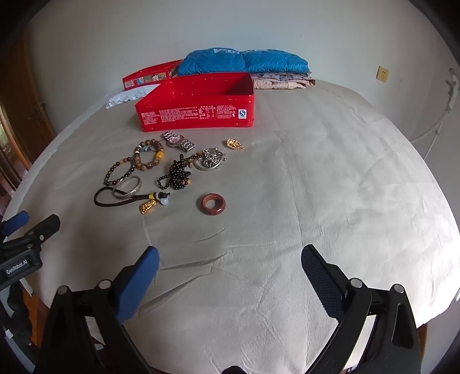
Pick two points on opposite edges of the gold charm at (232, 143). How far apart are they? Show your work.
Actual span: about 3.0 cm
Endpoints: (226, 142), (243, 147)
Apparent span = sqrt((243 - 226)^2 + (147 - 142)^2) = 18 px
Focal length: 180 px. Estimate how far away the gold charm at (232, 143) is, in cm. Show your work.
Distance from the camera = focal length * actual span / apparent span = 180 * 3.0 / 18 = 30.0 cm
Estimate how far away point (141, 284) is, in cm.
7.6
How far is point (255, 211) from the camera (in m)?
0.209
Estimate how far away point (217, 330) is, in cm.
12.7
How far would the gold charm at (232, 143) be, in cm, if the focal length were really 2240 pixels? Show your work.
Distance from the camera = focal length * actual span / apparent span = 2240 * 3.0 / 18 = 373.3 cm
